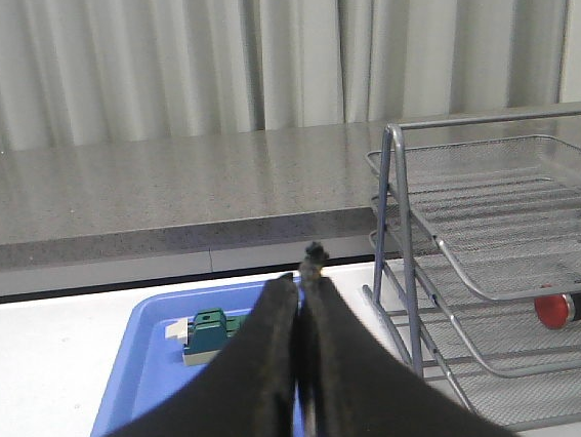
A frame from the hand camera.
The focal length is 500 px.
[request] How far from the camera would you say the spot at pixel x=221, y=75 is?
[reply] 1.3 m
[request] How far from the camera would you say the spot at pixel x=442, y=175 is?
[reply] 0.7 m
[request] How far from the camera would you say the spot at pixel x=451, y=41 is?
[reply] 1.3 m
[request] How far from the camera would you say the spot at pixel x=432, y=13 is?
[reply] 1.3 m
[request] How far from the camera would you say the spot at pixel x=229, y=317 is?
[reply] 0.6 m
